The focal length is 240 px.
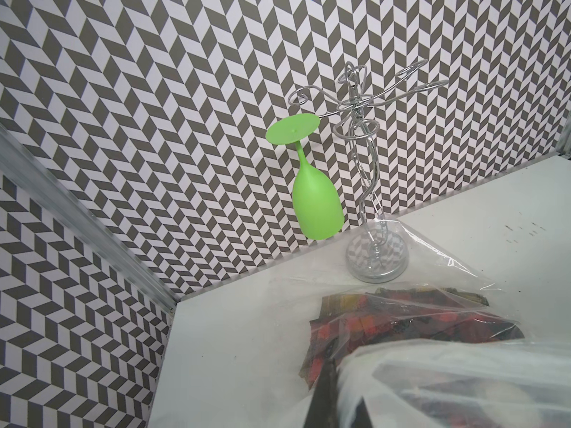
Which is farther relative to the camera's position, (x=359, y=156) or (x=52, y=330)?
(x=359, y=156)

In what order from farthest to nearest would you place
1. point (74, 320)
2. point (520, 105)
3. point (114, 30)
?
point (520, 105)
point (74, 320)
point (114, 30)

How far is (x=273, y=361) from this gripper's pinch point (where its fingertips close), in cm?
40.0

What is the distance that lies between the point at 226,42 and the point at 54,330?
1.550ft

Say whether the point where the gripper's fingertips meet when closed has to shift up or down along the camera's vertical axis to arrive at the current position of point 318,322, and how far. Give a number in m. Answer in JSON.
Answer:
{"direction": "down", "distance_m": 0.139}

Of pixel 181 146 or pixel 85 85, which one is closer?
pixel 85 85

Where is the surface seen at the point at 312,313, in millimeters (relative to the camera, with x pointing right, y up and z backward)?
(58, -191, -481)

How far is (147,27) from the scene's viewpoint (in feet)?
1.175

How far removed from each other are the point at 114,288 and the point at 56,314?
0.375 feet

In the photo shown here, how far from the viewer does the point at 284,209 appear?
1.844 feet

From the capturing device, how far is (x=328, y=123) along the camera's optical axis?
0.466 m

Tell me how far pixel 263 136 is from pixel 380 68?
24.4 cm

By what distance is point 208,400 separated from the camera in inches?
17.10

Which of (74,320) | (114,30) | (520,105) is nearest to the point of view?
(114,30)

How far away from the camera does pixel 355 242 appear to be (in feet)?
1.908

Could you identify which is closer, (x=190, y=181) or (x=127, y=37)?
(x=127, y=37)

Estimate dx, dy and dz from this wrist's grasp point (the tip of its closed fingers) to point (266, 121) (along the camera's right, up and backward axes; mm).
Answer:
(-43, 210, -355)

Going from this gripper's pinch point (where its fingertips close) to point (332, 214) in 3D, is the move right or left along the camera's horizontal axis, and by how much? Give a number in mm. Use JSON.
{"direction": "right", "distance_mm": 65}

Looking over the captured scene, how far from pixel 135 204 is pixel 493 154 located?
84.8 cm

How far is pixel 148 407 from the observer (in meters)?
0.477

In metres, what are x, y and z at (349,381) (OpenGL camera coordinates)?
(0.021, -0.051, -0.074)

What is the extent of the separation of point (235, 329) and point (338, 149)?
1.385 ft

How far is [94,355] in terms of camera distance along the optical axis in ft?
1.419

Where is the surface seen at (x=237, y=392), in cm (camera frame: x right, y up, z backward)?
(-8.2, -29.4, -42.4)

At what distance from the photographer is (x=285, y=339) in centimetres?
46.2

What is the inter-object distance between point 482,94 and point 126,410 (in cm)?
91.3

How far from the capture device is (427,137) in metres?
0.522
